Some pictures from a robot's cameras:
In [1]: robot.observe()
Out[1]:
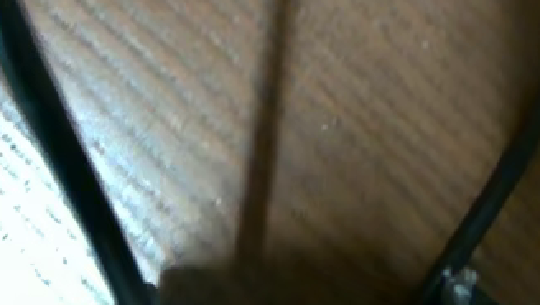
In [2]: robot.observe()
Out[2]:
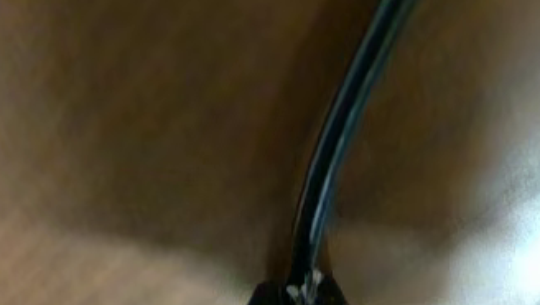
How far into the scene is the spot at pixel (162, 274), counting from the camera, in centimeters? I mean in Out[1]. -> Somewhere near 10.0 centimetres.
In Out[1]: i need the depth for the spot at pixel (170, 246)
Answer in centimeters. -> The camera is 9.9 centimetres from the spot at pixel (170, 246).
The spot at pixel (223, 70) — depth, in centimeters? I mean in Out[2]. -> The camera is 8.2 centimetres from the spot at pixel (223, 70).
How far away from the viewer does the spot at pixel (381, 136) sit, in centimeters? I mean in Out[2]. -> Roughly 8.1 centimetres.
